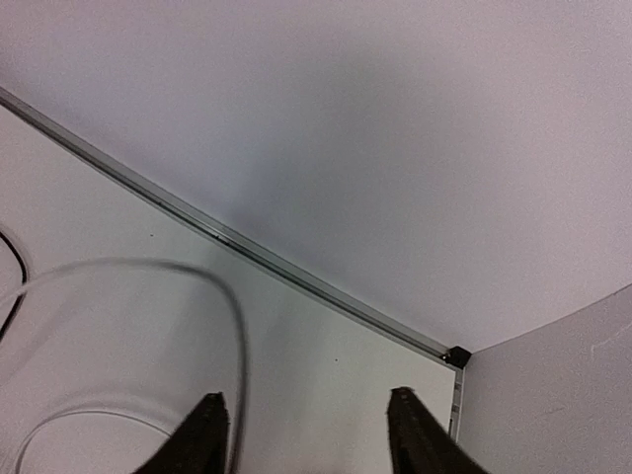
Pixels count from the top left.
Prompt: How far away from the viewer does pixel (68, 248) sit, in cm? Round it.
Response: 23

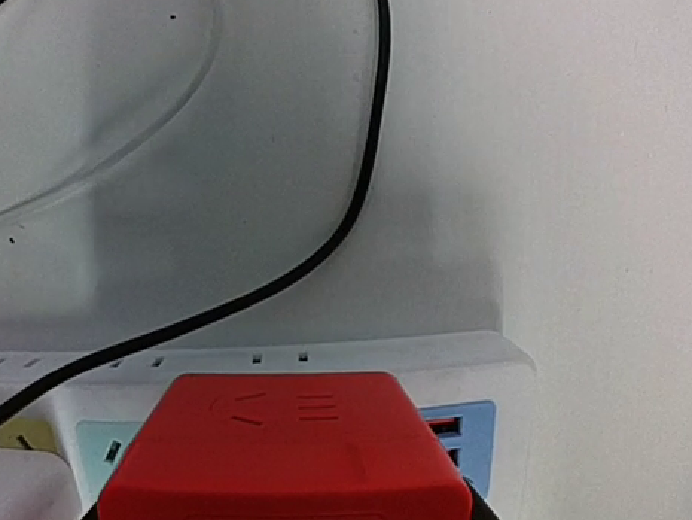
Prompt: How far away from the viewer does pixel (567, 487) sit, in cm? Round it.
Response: 18

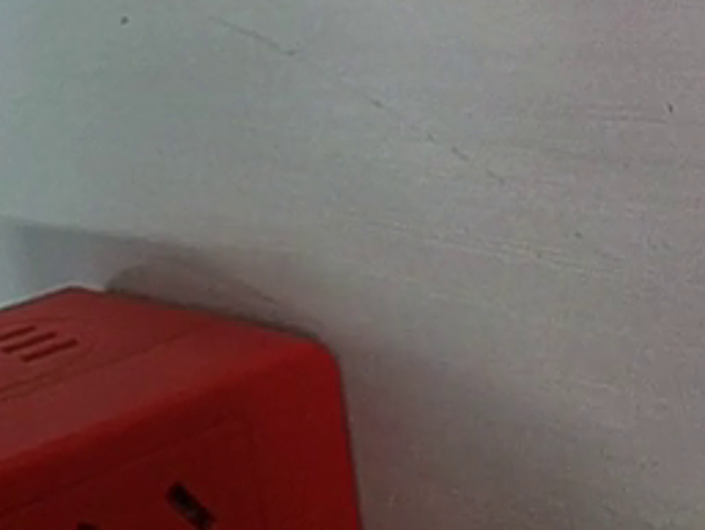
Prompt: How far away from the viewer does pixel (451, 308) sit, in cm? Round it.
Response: 10

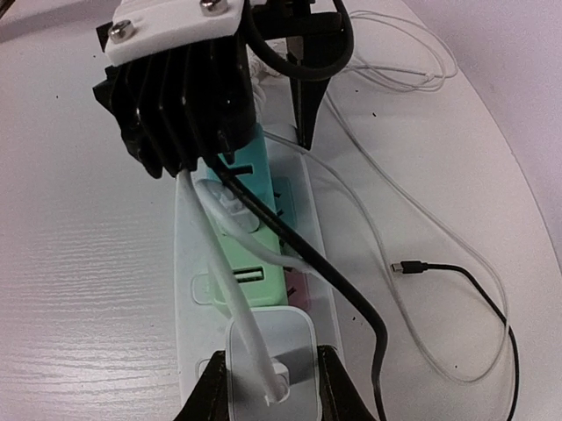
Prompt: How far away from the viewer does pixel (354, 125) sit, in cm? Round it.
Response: 25

